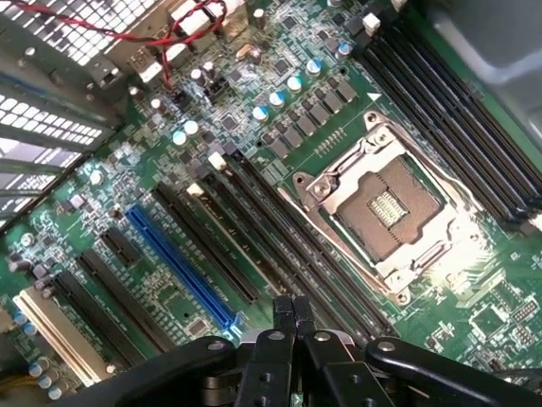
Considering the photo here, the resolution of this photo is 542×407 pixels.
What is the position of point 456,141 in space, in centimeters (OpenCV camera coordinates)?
(10.8, -3.6, 21.7)

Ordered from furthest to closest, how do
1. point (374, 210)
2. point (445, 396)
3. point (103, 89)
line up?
point (374, 210) > point (103, 89) > point (445, 396)

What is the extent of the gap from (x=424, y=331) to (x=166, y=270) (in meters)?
0.160

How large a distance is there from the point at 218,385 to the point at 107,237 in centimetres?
14.6

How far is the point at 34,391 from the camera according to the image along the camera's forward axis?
0.724 ft

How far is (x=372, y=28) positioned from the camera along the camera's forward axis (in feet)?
0.666

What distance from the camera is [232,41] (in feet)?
0.727

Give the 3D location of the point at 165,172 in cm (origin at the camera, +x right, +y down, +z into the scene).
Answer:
(-6.4, -1.9, 22.5)

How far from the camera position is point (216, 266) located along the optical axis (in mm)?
214

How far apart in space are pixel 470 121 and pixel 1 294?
30.3 cm

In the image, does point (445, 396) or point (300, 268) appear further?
point (300, 268)

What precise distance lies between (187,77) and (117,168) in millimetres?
70

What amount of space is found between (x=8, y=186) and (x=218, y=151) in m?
0.112

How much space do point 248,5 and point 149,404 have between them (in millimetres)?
215

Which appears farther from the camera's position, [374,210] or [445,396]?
[374,210]

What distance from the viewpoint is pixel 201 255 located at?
224 millimetres

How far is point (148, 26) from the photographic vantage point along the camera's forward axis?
7.65 inches

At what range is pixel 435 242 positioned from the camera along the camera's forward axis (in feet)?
0.721

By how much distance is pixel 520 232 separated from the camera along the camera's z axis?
20.7cm

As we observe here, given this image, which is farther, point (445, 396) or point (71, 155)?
point (71, 155)

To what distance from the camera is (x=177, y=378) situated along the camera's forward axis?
8.9 centimetres

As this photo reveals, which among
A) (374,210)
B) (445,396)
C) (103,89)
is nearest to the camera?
(445,396)

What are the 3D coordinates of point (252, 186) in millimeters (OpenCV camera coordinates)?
(-11, -10, 222)
